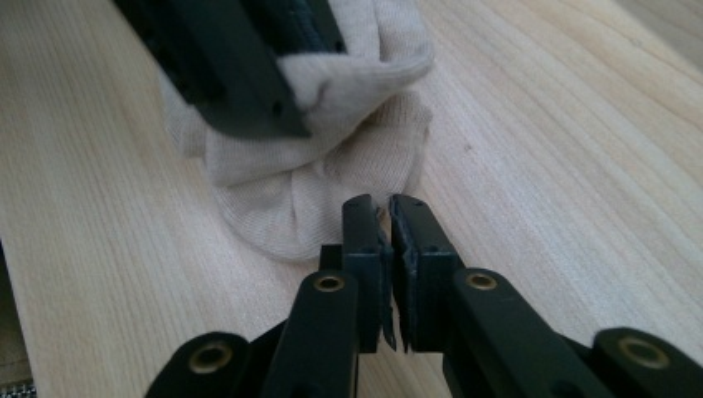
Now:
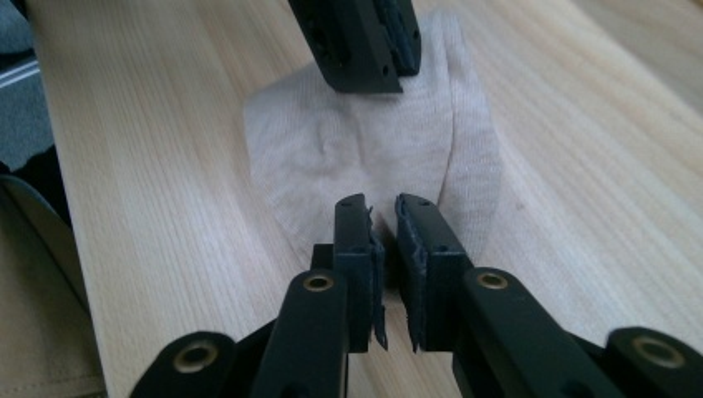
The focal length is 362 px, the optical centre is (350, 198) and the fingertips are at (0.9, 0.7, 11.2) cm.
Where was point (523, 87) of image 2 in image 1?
[471, 21]
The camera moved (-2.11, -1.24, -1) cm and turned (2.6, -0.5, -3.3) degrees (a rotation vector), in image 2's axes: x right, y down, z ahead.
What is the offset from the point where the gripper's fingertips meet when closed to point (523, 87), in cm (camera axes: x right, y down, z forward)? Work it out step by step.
Match in image 1: (471, 21)
Lens distortion: small
Corrected for the turn = (471, 21) rotated by (-2.6, 0.5, 3.3) degrees = (481, 48)
Shift in x = 481 − 523 = -42 px
Pixels from centre = 481 − 350 = 131 px
Depth = (focal length × move right − pixels from centre × move ahead) ÷ shift = (362 × (-2.11) − 131 × (-1)) ÷ (-42) = (-763.82 − (-131)) ÷ (-42) = -632.82 ÷ (-42) = 15.1 cm
Right of the camera = (x − centre x) × depth ÷ focal length = (523 − 350) × 15.1 ÷ 362 = 7.2 cm
Down from the camera = (y − centre y) × depth ÷ focal length = (87 − 198) × 15.1 ÷ 362 = -4.6 cm
From the fingertips = (right, down, depth) − fingertips = (7.2, -4.6, 15.1) − (0.9, 0.7, 11.2) = (6.3, -5.3, 3.9) cm
Would closing now pinch that exact spot? no
